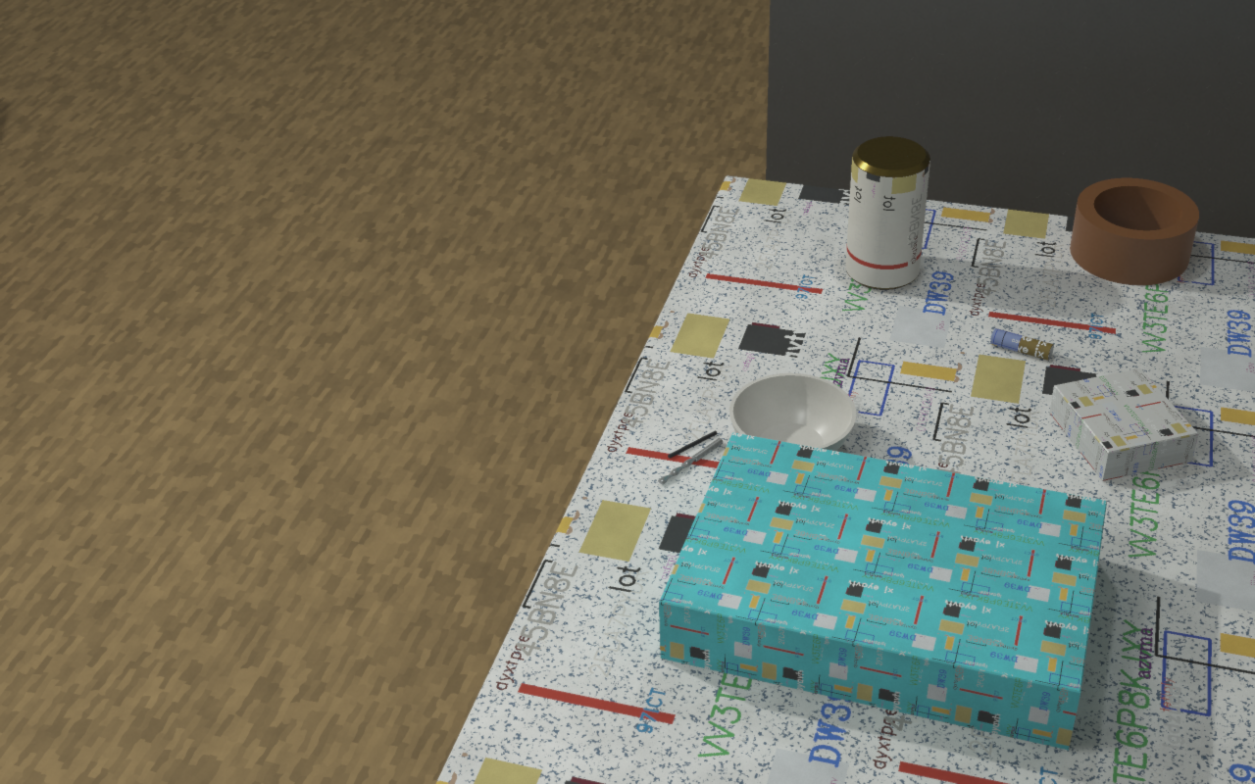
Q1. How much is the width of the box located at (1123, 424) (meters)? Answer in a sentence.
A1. Width-wise, the box located at (1123, 424) comes in at 0.08 m.

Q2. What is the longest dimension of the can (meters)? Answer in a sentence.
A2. Measured along its longest side, the can is about 0.13 m.

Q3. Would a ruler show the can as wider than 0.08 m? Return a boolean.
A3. false

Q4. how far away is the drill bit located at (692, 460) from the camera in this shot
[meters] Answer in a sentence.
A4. The distance between the camera and the drill bit located at (692, 460) comes out to 1.22 m.

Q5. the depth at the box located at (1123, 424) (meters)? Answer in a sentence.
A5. The camera depth at the box located at (1123, 424) is 1.19 m.

